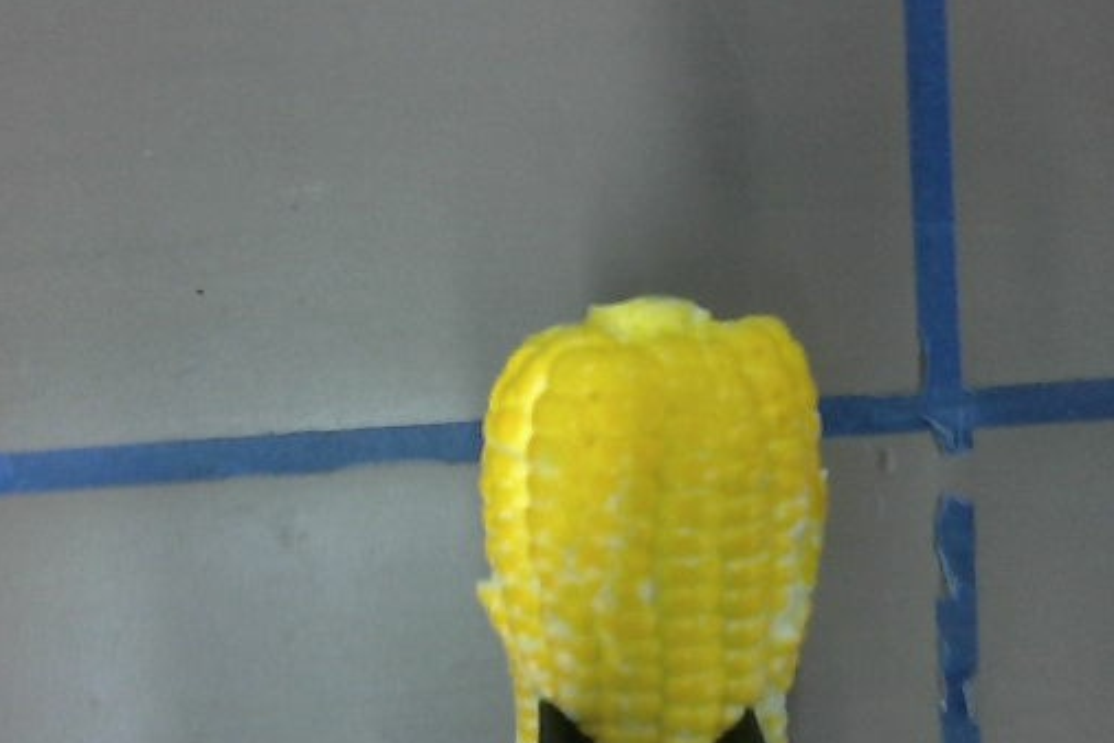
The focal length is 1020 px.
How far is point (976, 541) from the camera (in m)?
0.246
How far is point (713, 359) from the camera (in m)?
0.152
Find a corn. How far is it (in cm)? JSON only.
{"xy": [653, 482], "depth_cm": 14.8}
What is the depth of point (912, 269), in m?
0.240
